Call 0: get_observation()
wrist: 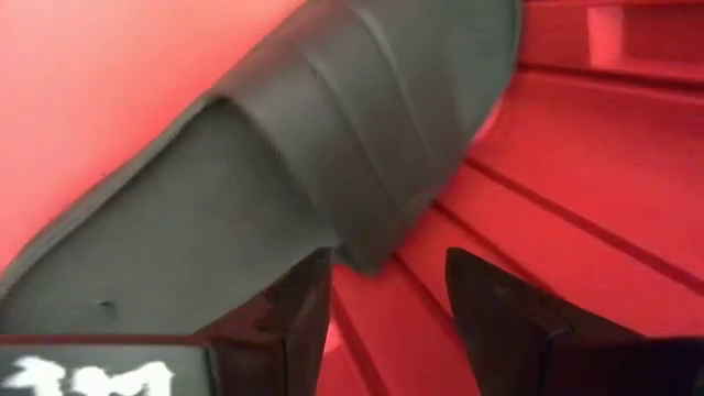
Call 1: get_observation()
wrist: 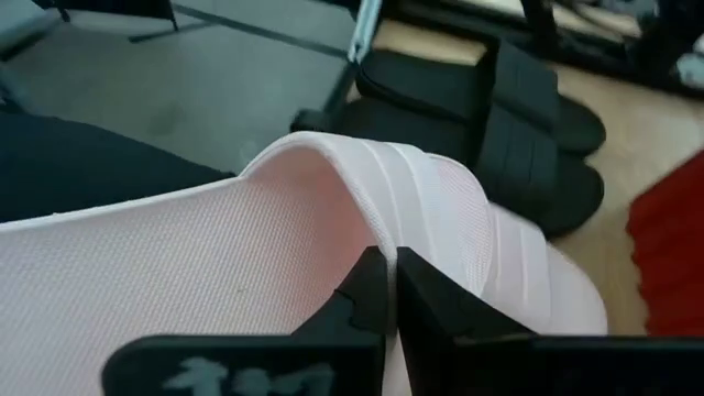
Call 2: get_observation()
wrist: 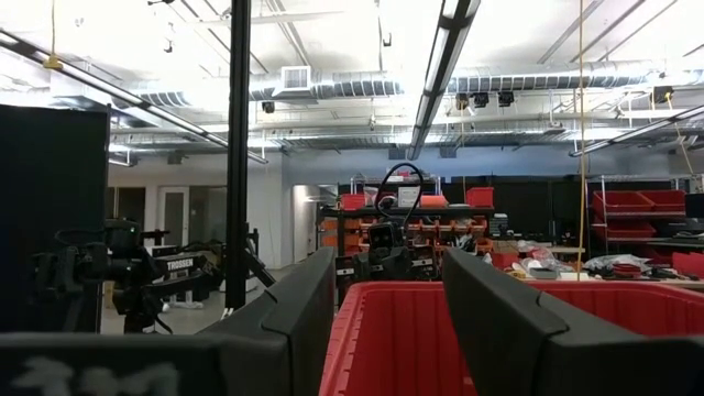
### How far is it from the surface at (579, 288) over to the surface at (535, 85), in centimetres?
Approximately 393.1 centimeters.

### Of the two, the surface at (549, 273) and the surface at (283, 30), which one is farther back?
The surface at (283, 30).

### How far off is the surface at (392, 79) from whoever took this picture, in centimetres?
Approximately 359.6 centimeters.

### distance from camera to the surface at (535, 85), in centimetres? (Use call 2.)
Approximately 380.8 centimeters.

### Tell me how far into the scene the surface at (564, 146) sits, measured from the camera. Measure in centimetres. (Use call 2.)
Approximately 513.9 centimeters.

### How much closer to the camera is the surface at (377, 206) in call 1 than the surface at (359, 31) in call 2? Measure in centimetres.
316.3 centimeters.

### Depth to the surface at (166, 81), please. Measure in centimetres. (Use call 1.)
Approximately 148.6 centimeters.

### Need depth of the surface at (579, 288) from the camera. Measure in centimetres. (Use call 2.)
Approximately 50.1 centimeters.

